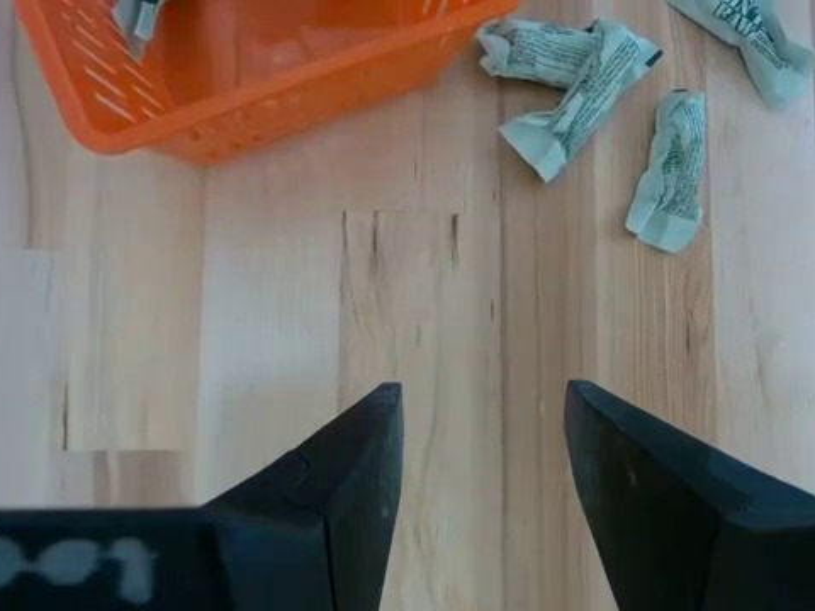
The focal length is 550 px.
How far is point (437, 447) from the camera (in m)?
0.180
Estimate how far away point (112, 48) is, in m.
0.151
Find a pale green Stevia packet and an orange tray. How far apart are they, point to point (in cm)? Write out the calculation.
Pale green Stevia packet: at (664, 213), depth ≈ 19.0 cm
Orange tray: at (207, 70), depth ≈ 17.9 cm
Gap across the image ≈ 16.0 cm
Depth gap = 19.0 - 17.9 = 1.1 cm
Distance = √(gap across the image² + depth gap²) = √(16.0² + 1.1²) = 16.0 cm
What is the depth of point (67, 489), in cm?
16.6
